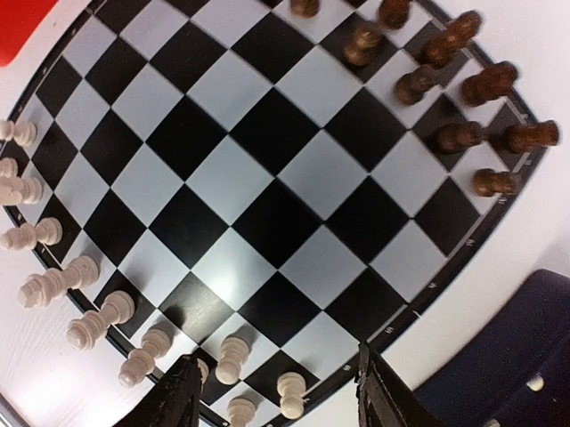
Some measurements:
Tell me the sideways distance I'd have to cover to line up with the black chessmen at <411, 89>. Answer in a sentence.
The TCP must translate sideways to align with the black chessmen at <411, 89>, by 6.4cm to the right.
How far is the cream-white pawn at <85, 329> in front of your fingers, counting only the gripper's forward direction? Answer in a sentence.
Only counting the approach direction, the cream-white pawn at <85, 329> is forward of the fingertip plane by 1.7cm.
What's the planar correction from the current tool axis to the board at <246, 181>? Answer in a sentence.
For a straight-on approach to the board, shift the end effector 1.4cm to the left and 3.7cm up.
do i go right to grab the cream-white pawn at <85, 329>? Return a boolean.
False
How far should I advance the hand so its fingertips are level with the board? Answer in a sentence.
The approach depth from the fingertips to the board is about 7.7cm.
